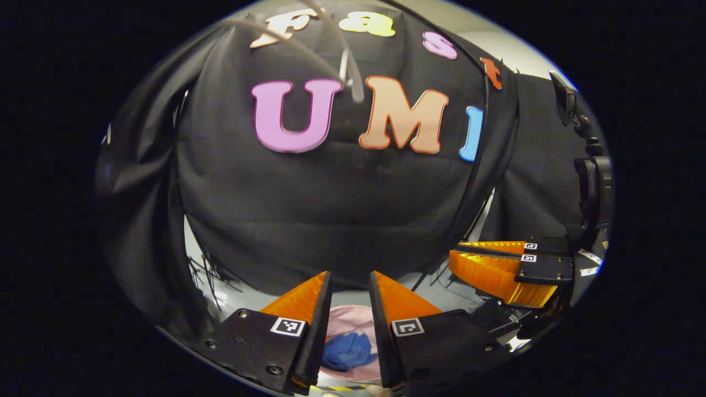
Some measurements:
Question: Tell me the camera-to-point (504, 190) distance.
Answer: 65.9cm

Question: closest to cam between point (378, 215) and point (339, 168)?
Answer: Point (339, 168)

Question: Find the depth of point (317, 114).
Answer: 47.6cm

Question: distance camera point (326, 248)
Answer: 69.3cm

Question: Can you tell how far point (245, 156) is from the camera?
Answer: 49.0cm

